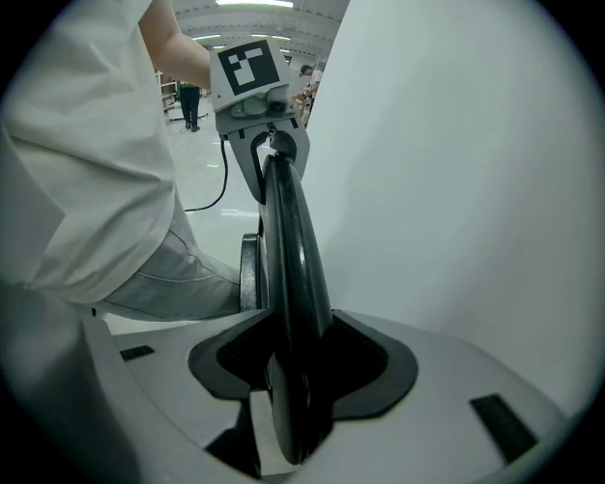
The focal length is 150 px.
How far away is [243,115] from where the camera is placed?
126 millimetres

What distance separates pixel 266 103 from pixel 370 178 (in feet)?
0.818

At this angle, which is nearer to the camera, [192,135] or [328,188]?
[328,188]

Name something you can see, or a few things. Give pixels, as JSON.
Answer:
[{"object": "chair", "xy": [285, 244]}]

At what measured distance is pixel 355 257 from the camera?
335mm

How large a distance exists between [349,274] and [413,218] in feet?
0.679

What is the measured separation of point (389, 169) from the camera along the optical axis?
231 mm

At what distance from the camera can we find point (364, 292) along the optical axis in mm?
290

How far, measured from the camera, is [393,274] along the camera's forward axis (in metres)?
0.220

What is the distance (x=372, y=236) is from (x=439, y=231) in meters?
0.136

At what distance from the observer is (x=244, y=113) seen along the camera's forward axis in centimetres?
12.5

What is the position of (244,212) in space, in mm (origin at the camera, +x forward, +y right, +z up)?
(1353, -568, 289)

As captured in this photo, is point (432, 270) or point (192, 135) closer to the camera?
point (432, 270)

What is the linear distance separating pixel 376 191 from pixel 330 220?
22.7 centimetres

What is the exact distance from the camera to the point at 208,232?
116.7cm

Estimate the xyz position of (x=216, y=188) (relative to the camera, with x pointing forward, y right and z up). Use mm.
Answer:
(1450, -970, 591)

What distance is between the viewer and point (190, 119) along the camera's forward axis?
225.5 cm

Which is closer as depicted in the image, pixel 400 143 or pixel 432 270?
pixel 432 270
